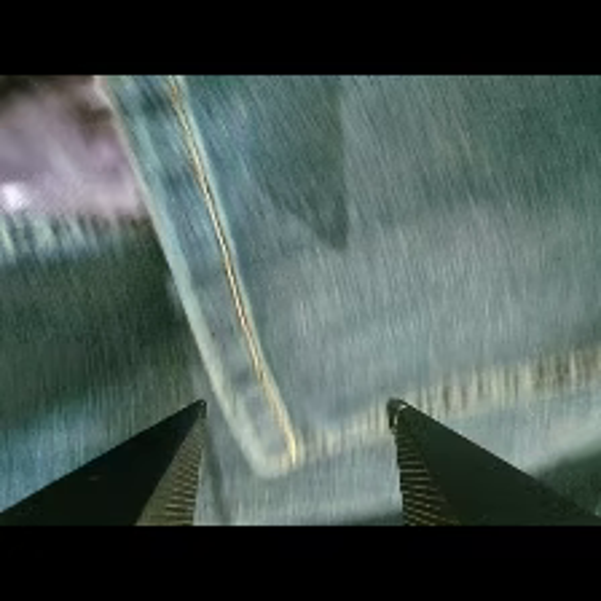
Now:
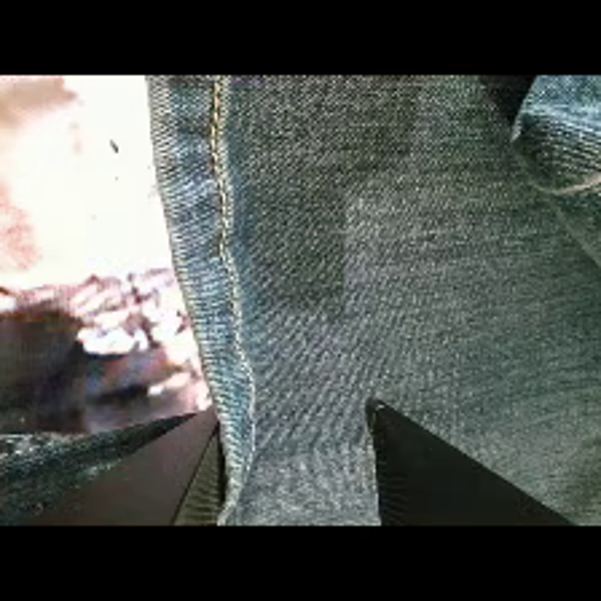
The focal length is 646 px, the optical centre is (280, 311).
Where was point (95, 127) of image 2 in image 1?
out of view
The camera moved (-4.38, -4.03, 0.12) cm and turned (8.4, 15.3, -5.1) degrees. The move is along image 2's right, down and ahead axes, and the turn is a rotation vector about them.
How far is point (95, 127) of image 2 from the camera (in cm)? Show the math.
Same point in image 1: out of view, so can't triangulate
Depth ≈ 13.1 cm
